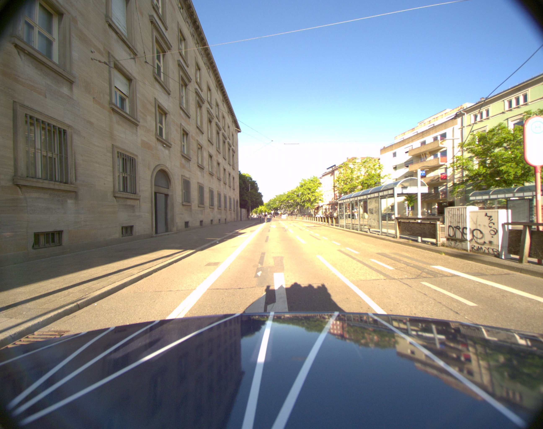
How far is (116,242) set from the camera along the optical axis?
29.4 ft

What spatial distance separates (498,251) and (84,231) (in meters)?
13.8

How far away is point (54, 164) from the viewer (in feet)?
22.2

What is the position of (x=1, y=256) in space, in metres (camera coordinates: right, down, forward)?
(-7.41, 1.09, 5.22)

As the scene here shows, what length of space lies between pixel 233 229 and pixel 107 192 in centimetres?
1211

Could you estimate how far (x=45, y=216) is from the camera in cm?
624

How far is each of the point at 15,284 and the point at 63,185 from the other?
151 inches

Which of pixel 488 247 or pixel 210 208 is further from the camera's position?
pixel 210 208

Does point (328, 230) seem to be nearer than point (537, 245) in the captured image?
No

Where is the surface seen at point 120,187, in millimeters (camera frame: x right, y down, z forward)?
(-7307, -1397, 9162)

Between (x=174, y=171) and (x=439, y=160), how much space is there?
37.3 m

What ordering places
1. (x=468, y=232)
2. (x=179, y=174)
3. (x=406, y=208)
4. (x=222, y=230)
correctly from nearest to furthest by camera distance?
(x=468, y=232), (x=179, y=174), (x=222, y=230), (x=406, y=208)

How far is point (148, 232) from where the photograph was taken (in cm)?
1135

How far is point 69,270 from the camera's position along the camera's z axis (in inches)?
217

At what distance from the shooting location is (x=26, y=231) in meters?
5.76

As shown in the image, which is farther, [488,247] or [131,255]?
[131,255]

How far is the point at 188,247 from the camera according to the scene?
945cm

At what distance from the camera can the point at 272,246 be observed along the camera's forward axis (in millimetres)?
9916

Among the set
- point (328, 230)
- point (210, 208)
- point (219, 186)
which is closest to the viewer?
point (328, 230)

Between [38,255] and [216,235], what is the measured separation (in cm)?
917

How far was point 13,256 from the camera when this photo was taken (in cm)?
544

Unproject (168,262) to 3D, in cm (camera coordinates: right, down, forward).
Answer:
(-370, 162, 679)

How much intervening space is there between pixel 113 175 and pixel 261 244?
25.7 feet
